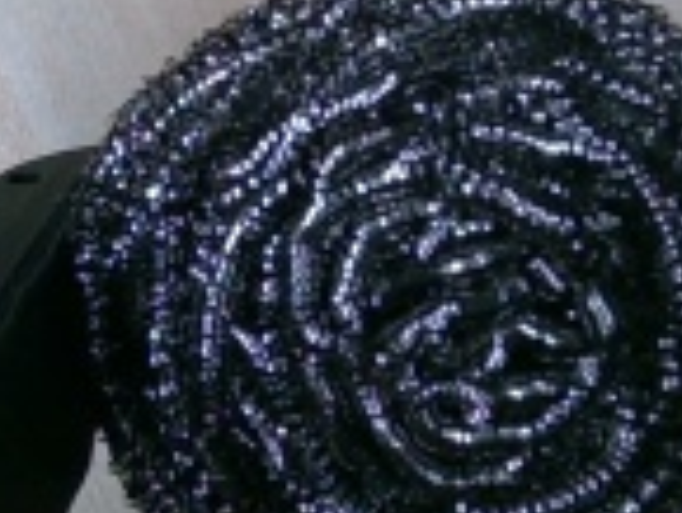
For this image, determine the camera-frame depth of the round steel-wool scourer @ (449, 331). 7.4 cm.
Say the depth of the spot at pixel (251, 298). 7.5 cm.
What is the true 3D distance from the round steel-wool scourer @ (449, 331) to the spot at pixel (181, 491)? 2.4 cm.
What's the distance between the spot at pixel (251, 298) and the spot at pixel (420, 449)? 1.6 cm.
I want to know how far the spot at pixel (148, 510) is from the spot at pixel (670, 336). 4.1 cm.
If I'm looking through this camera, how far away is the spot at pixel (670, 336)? 7.6 cm.
